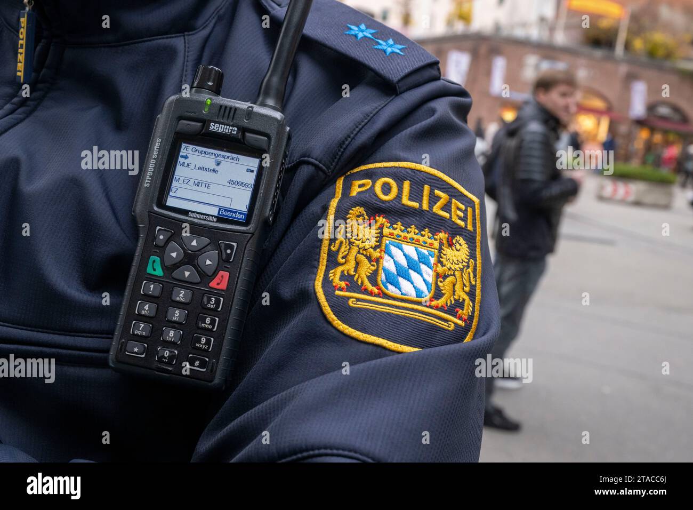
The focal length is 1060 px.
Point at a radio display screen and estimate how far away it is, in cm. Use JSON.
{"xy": [212, 182], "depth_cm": 51.8}
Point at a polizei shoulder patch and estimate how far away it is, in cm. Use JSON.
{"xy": [401, 258], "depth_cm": 49.7}
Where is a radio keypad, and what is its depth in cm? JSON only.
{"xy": [180, 301], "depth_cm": 50.5}
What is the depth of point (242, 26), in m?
0.56
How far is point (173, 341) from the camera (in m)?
0.50
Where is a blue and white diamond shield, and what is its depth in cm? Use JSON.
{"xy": [407, 270], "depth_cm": 49.6}
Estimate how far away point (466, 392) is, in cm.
48.0
